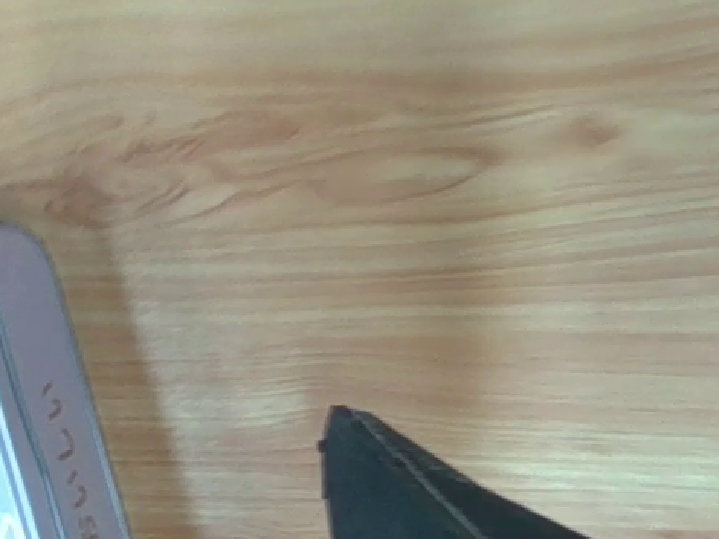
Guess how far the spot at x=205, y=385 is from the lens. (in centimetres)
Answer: The camera is 30.2 cm from the spot at x=205, y=385.
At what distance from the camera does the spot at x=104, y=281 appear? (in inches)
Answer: Around 12.0 in.
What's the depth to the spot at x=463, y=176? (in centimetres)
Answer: I'd estimate 29.2 cm.
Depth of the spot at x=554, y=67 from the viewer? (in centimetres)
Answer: Approximately 28.9 cm.
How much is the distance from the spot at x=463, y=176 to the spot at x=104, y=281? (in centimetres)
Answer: Estimated: 11.2 cm.
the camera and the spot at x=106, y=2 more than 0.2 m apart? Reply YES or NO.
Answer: YES
